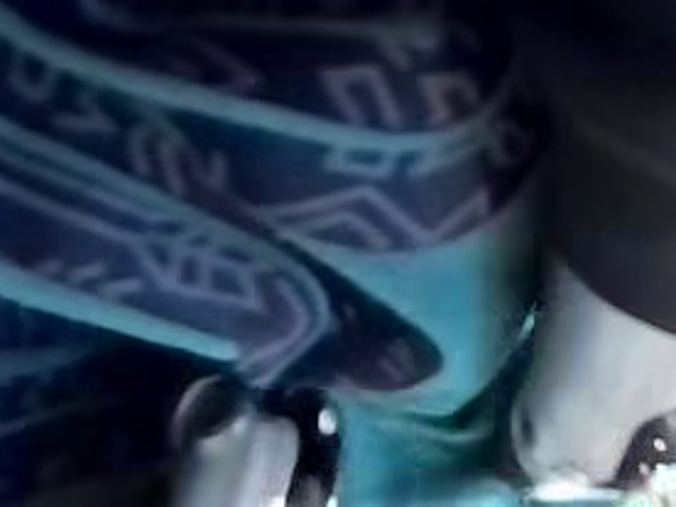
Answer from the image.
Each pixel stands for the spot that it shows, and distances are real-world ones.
- the point at (373,221) ↔ the point at (349,135) distance: 0.9 centimeters
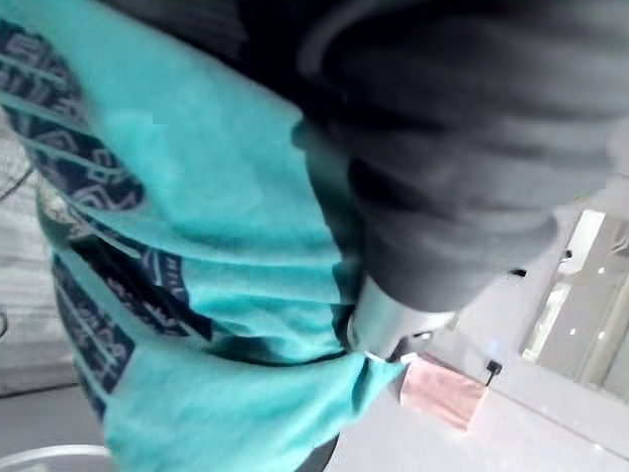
- the point at (356,269) ↔ the point at (120,197) distance: 5.3 centimeters
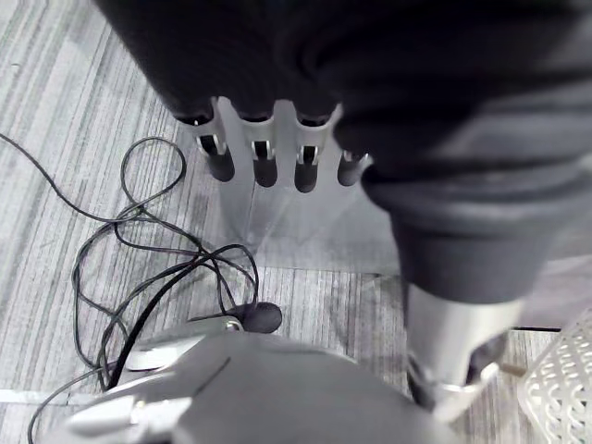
- the point at (413,393) ↔ the point at (161,172) distance: 64.3 centimeters
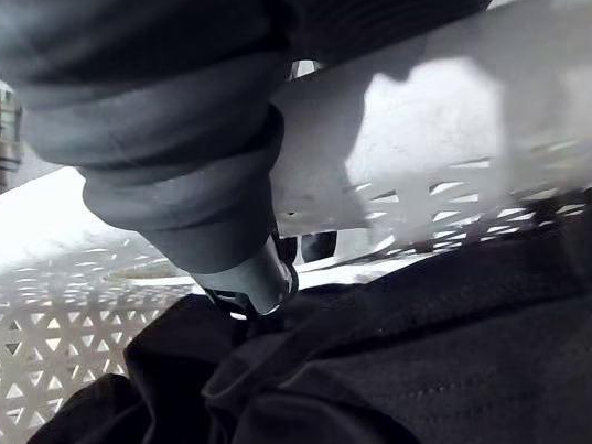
- the point at (499,407) ↔ the point at (505,377) distance: 0.8 centimeters
